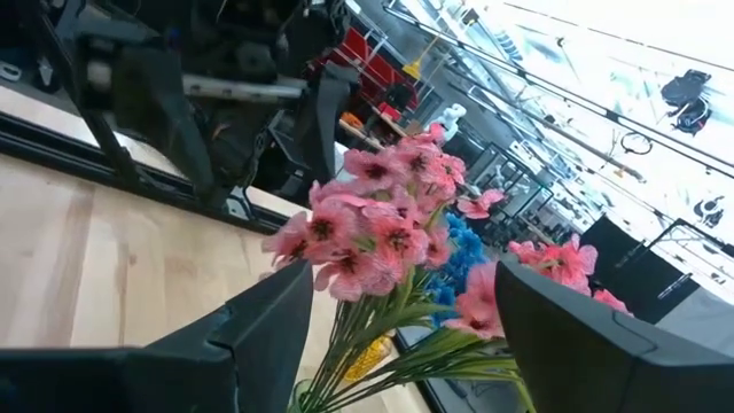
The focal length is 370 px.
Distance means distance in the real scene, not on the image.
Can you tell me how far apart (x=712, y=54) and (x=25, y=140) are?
4783 mm

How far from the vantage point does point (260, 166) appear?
2.56 m

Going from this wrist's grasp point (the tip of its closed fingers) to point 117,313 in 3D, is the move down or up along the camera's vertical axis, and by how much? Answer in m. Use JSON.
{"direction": "down", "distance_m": 0.101}

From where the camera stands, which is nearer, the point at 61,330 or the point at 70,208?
the point at 61,330

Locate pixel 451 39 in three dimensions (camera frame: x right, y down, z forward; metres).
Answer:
(1.192, -2.439, 5.333)

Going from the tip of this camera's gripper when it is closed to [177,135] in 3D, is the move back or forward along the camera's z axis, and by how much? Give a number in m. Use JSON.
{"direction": "forward", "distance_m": 0.085}

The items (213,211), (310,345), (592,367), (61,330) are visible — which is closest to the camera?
(592,367)

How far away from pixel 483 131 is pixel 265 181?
3764mm

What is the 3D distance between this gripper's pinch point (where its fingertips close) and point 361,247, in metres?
0.06

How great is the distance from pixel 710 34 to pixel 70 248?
187.27 inches

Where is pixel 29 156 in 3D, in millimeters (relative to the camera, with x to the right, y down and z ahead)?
(-465, -71, 504)

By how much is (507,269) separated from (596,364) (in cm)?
3.6

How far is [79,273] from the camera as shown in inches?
16.74

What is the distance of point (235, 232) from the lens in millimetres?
704

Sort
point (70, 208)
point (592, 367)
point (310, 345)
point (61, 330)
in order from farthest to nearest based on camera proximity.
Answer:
point (310, 345), point (70, 208), point (61, 330), point (592, 367)

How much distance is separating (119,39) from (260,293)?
0.608 ft

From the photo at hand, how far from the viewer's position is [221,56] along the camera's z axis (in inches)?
9.34

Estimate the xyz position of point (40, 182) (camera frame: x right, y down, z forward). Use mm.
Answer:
(-437, -34, 490)

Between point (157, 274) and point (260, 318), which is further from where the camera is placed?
point (157, 274)

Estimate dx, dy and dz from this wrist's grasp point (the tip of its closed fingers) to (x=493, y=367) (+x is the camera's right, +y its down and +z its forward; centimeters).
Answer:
(6.9, 8.3, 12.7)

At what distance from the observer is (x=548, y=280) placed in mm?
89

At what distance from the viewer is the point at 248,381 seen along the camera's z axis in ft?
0.21

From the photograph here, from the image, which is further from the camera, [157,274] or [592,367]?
[157,274]

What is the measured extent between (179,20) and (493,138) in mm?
5437

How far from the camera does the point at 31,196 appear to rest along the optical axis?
1.528 feet

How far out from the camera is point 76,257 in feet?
1.44

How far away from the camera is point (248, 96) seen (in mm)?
254
